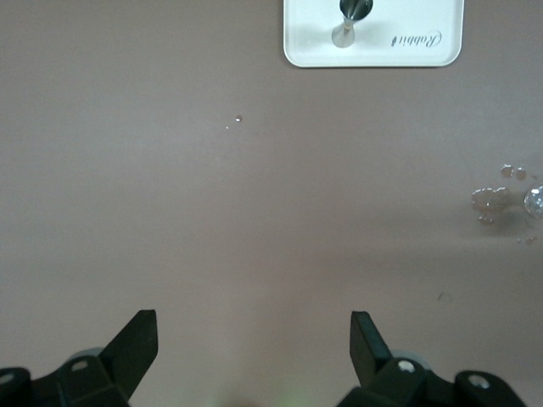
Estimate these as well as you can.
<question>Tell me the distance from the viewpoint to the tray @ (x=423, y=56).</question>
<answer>Its depth is about 576 mm.</answer>
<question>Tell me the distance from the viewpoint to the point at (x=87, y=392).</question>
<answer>Its depth is about 90 mm.</answer>
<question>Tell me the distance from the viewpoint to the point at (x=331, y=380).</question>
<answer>Its depth is about 655 mm.</answer>
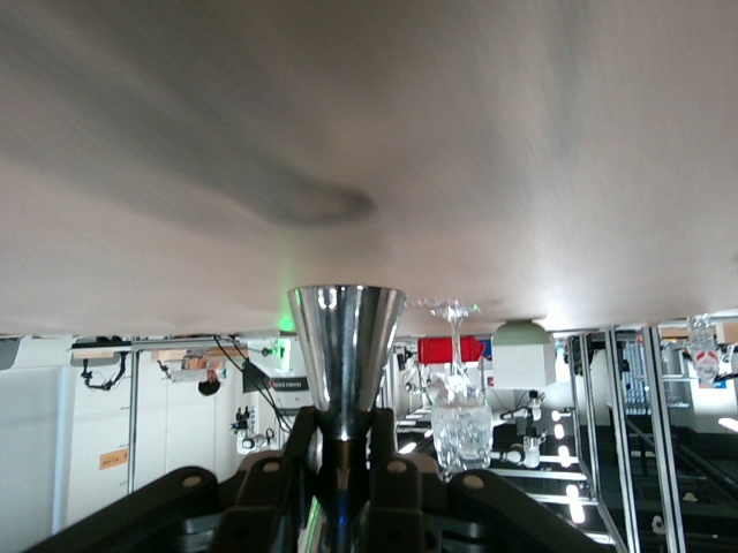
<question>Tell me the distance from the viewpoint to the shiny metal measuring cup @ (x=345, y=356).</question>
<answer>Its depth is about 137 mm.</answer>
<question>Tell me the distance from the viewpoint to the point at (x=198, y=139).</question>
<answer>Its depth is about 96 mm.</answer>
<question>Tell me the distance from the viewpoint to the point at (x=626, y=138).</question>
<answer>Its depth is about 105 mm.</answer>
